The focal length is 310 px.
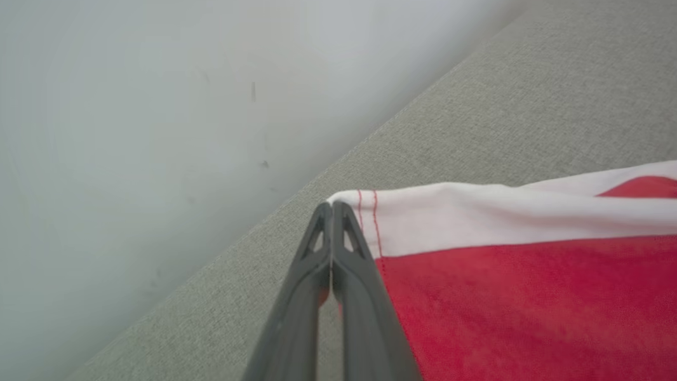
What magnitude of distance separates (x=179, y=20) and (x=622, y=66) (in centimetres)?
31.1

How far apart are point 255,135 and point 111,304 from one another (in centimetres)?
24.3

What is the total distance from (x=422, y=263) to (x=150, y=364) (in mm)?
161

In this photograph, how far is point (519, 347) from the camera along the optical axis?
0.14 meters

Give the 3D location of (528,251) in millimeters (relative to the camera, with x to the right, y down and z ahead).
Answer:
(93, 30, 156)

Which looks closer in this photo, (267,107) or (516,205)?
(516,205)

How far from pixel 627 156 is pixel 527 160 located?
49 millimetres

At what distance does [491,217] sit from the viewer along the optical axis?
0.16 m

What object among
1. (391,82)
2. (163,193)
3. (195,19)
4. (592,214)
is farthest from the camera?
(391,82)

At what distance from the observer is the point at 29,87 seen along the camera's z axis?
0.18 m

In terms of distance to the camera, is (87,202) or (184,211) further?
(184,211)

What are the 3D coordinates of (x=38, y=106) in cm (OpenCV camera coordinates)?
(-20.0, -5.5, 18.7)

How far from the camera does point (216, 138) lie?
288mm

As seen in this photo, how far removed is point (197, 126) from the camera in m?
0.27

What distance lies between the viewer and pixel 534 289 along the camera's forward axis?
145 mm

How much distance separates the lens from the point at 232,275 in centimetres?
19.1

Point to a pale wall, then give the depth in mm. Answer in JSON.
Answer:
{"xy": [80, 118], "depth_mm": 207}

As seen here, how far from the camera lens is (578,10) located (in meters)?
0.26
